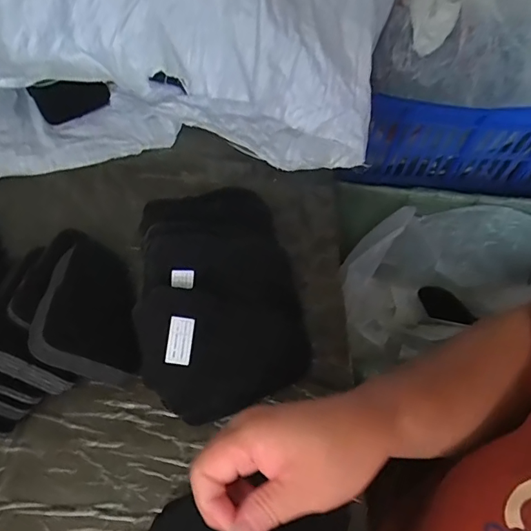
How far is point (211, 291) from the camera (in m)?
0.42
